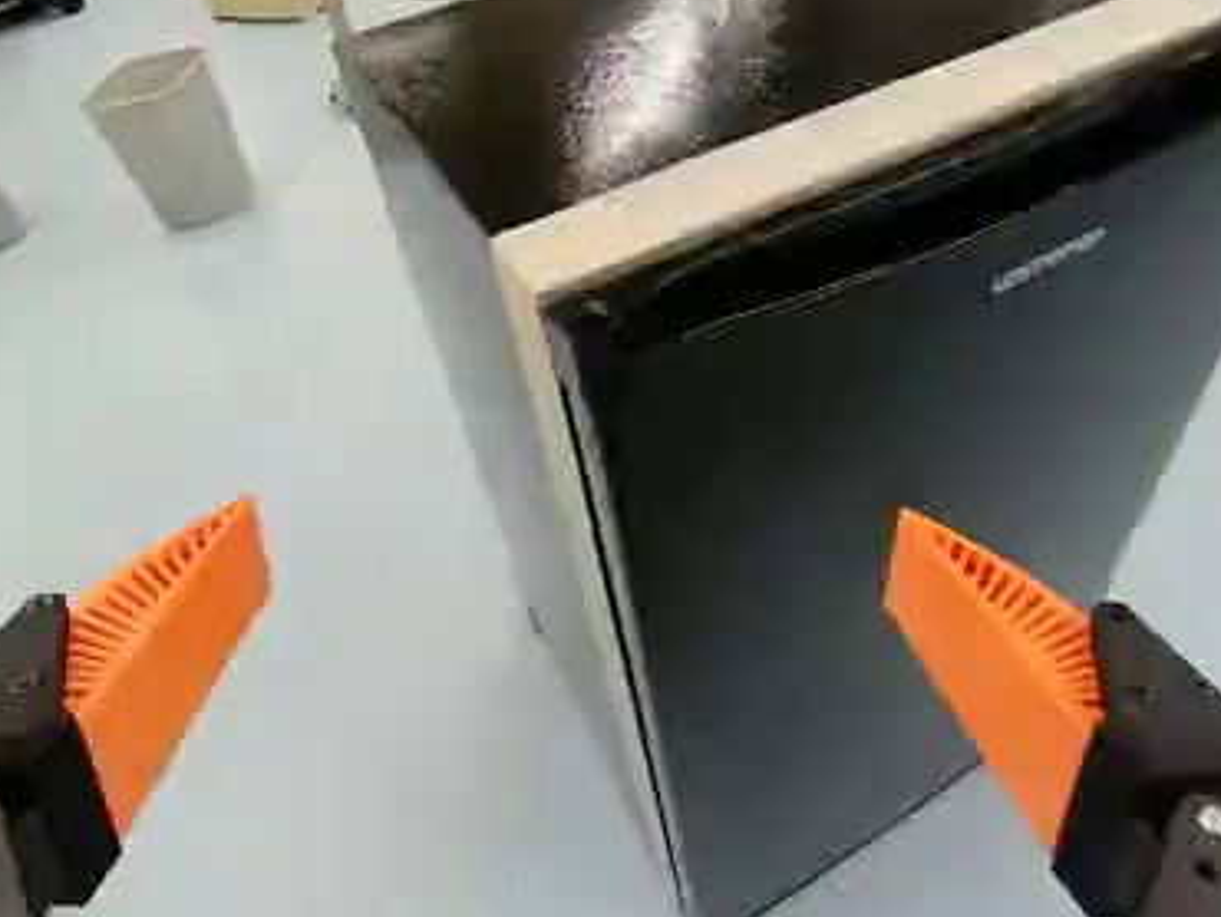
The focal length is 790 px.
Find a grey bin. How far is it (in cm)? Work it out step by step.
Position in the image: (163, 117)
Opposite edges: (122, 162), (228, 116)
Apparent size = √((228 − 122)² + (162 − 116)²) = 116 px
True size ≈ 27.7 cm
Depth = focal length × true size / apparent size = 790 × 27.7 / 116 = 188.6 cm
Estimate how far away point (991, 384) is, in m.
0.415
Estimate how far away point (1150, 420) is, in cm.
55.0
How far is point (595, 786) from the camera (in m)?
0.899
